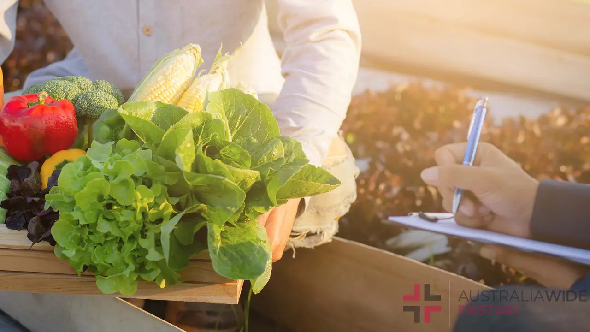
<question>To pick up the corn cob @ (169, 76), how wide is it across, in m? Number only.</question>
<answer>0.058</answer>
<question>I want to know how far the corn cob @ (169, 76) is from the camera. (in m) Number only.</question>
<answer>0.840</answer>
